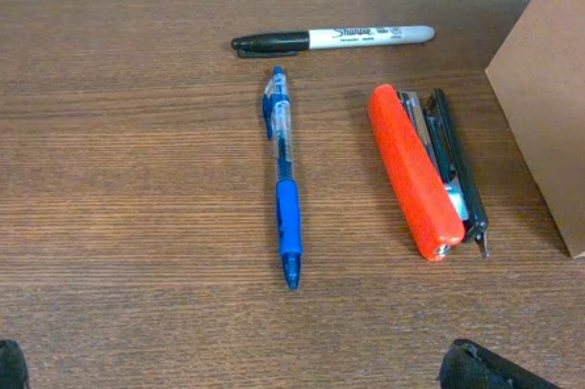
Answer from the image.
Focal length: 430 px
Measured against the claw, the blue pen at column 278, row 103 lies right.
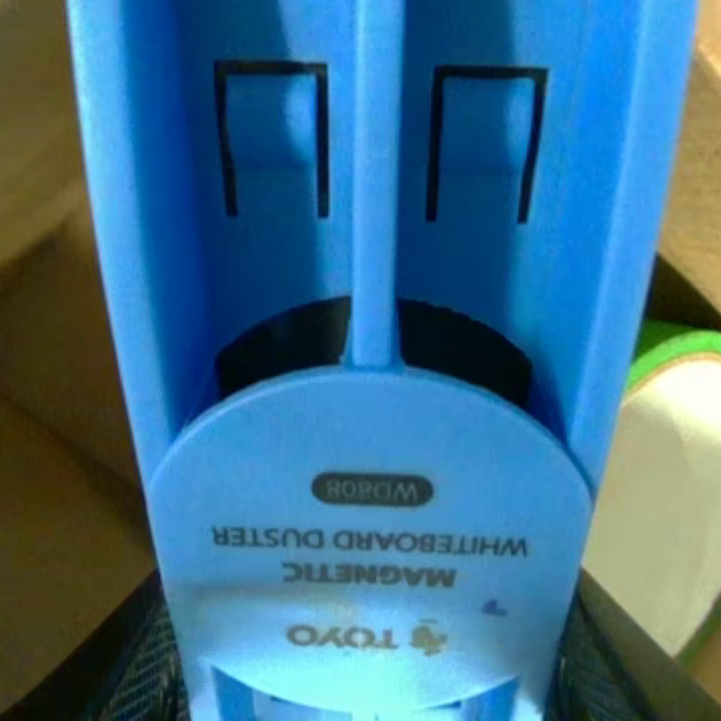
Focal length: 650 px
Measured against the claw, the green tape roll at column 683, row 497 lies right.
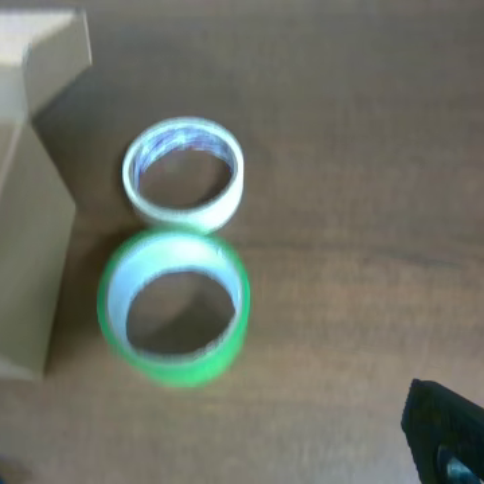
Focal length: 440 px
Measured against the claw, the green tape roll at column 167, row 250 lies left.
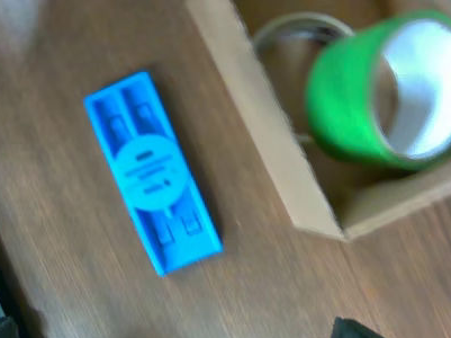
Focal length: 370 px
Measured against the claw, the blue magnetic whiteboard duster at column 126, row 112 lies left.
